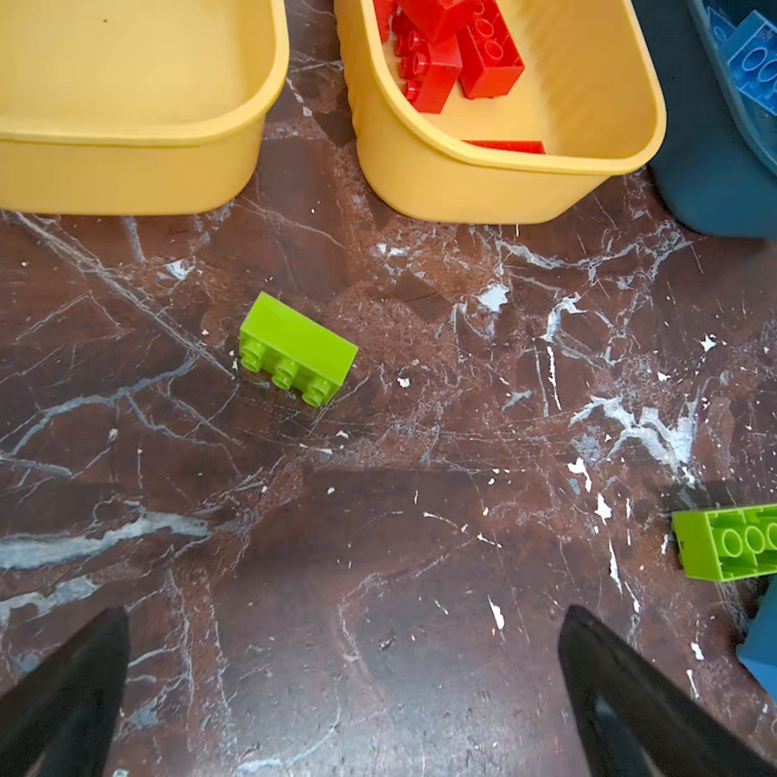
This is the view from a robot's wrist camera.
The way the lime-green brick located at (294, 349) must go, vertically in the frame, to land at the teal tub located at (765, 201) is up.
In image terms, the vertical direction the green brick located at (739, 542) must move to reach the lime-green brick located at (294, 349) is up.
The lime-green brick located at (294, 349) sits, compared with the empty yellow tub located at (27, 161), to the right in the photo.
The gripper is, relative to the green brick located at (739, 542) in this image, on the left.
